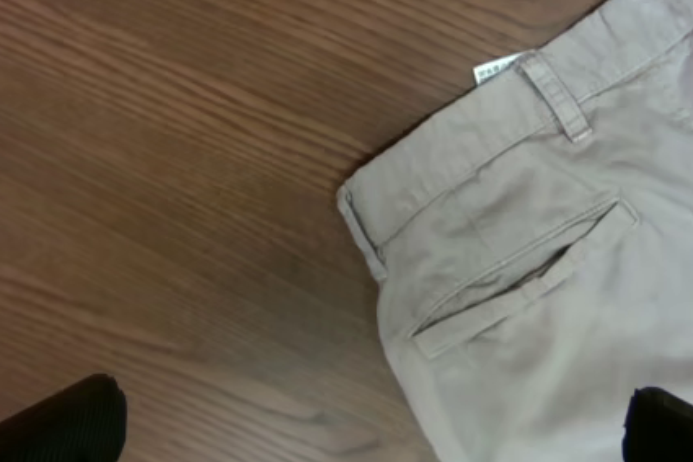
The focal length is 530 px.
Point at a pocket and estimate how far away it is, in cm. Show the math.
Pixel: (592, 232)
Opposite edges: (420, 346), (632, 208)
Size in pixels = √((632 − 420)² + (346 − 208)²) = 253 px
Physical size ≈ 14.6 cm
Depth = focal length × physical size / size in pixels = 530 × 14.6 / 253 = 30.6 cm
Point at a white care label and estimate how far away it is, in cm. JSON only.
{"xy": [491, 69], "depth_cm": 30.2}
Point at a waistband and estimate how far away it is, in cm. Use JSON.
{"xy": [607, 48], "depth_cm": 29.5}
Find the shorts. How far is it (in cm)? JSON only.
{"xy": [625, 224], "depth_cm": 30.3}
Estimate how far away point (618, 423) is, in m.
0.31
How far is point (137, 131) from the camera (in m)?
0.32
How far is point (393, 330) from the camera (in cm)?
31.8
